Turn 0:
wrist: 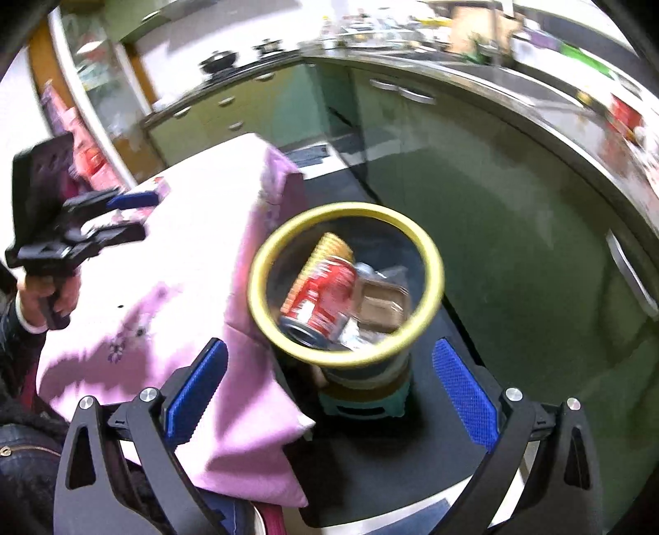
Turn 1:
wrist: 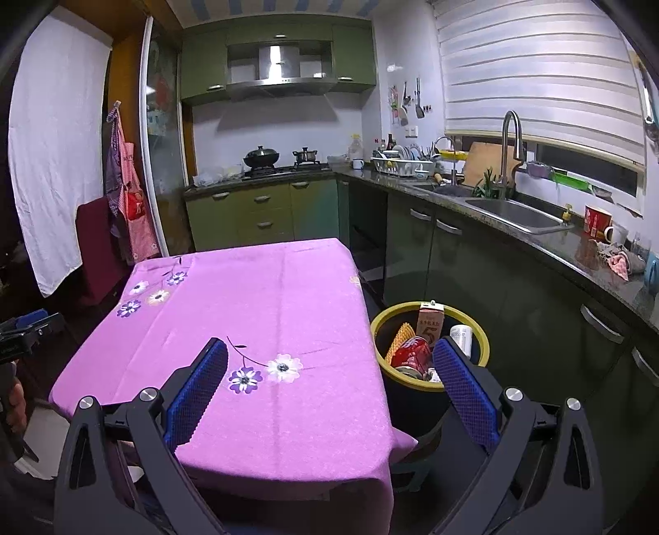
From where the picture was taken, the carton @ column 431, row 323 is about 49 cm away.
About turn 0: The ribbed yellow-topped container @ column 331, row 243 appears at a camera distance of 38 cm.
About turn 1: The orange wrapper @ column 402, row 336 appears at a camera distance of 51 cm.
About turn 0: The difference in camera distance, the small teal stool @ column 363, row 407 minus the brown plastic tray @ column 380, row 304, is 24 cm.
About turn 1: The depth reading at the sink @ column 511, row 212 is 78 cm.
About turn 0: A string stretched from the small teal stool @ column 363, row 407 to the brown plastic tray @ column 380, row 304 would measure 38 cm.
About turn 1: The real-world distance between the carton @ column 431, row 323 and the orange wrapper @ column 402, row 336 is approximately 7 cm.
